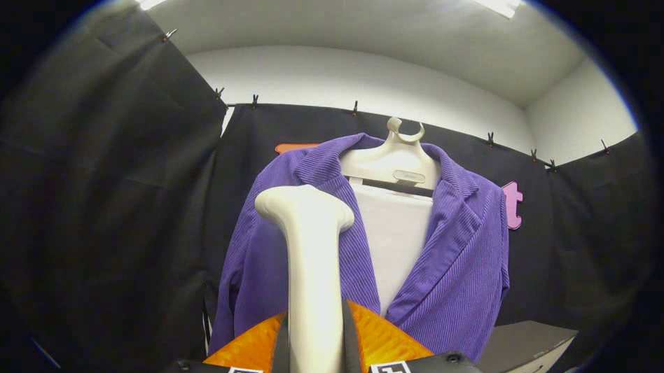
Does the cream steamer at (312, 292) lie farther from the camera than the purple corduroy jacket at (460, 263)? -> No.
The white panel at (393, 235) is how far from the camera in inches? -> 11.2 inches.
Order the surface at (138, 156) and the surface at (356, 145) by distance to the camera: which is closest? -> The surface at (356, 145).
